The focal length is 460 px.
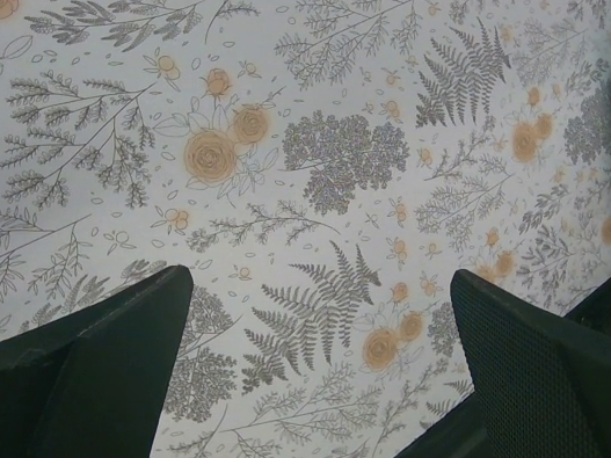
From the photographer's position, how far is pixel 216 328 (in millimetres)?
353

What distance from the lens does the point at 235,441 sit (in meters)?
0.37

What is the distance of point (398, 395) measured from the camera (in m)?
0.45

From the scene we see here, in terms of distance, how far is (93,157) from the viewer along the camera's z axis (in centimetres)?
30.4

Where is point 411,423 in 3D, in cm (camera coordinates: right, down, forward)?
(10.7, 19.7, 45.8)

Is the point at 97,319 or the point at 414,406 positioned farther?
the point at 414,406

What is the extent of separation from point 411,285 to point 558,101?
0.31 metres

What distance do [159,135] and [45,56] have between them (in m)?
0.08

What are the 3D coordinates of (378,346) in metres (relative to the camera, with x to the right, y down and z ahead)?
(0.069, 0.111, 0.430)

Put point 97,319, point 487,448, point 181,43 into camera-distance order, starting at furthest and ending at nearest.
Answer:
point 487,448 > point 181,43 > point 97,319

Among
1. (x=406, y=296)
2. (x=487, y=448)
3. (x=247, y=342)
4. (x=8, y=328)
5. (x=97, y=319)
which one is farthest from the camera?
(x=487, y=448)

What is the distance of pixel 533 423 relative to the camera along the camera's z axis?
90 millimetres

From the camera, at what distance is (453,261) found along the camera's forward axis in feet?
1.54

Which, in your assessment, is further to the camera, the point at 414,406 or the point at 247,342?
the point at 414,406

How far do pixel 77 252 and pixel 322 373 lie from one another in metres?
0.22

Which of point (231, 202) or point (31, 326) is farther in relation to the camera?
point (231, 202)

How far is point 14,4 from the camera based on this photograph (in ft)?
0.91

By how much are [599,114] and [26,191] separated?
2.122 feet

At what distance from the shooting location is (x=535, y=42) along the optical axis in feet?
1.66

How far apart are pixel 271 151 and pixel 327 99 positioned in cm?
6.9

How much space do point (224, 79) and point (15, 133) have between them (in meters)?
0.14

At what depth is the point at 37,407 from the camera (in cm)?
7.3

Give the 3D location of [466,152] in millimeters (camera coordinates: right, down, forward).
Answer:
(168, -80, 467)
